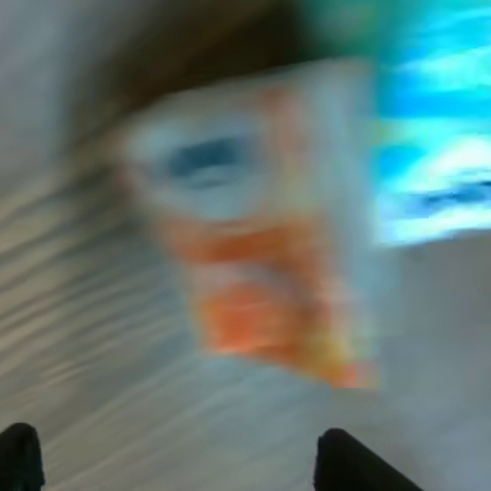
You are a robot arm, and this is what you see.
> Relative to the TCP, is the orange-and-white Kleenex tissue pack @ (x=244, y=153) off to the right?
yes
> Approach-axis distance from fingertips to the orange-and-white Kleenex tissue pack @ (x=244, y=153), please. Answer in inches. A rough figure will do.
1
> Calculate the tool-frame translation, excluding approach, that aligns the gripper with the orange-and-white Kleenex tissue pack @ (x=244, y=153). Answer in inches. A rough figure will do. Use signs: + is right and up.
(1, 2)
